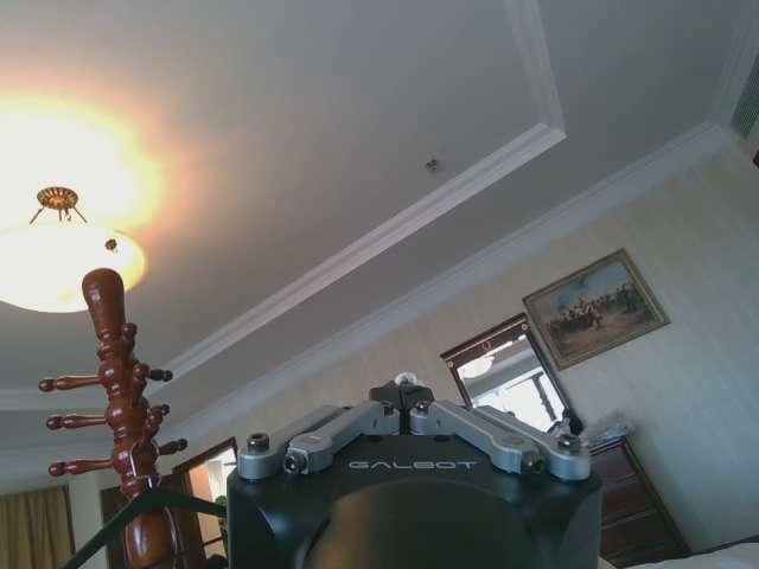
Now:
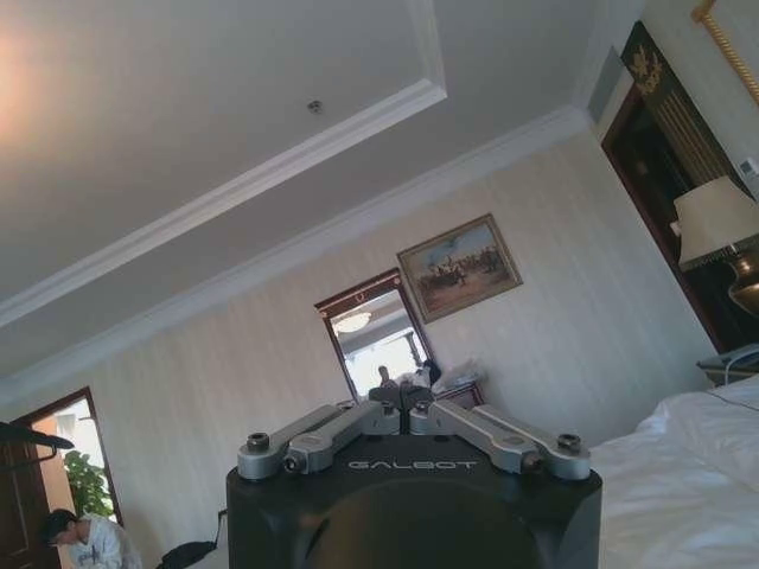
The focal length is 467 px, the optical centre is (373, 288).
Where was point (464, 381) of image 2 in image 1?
[612, 435]
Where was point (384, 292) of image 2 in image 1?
[512, 338]
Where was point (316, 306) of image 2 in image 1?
[441, 356]
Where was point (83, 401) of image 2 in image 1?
[230, 449]
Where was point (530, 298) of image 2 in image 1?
[681, 338]
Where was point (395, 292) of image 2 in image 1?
[523, 338]
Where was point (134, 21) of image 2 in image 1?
[275, 119]
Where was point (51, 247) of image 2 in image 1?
[205, 314]
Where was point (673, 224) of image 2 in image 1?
out of view
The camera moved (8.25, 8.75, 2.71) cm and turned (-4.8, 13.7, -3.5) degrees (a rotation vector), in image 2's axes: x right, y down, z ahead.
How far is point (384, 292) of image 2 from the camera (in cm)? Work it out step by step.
Same point in image 1: (512, 338)
Lens distortion: small
Without the rotation = (512, 338) rotated by (4.8, -13.7, 3.5) degrees = (394, 302)
Disparity in x = 394 - 384 = 10 px
Pixels from centre = 394 - 373 = 21 px
Depth = (focal length * move right - pixels from centre * move ahead) / disparity = (467 * 8.25 - 21 * 2.71) / 10 = (3852.75 - 56.91) / 10 = 3795.84 / 10 = 379.6 cm
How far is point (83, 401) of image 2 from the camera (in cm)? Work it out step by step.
Same point in image 1: (230, 449)
Lens distortion: small
Without the rotation = (230, 449) rotated by (4.8, -13.7, 3.5) degrees = (92, 408)
Disparity in x = 92 - 83 = 9 px, too small to triangulate
Depth: about 435.9 cm
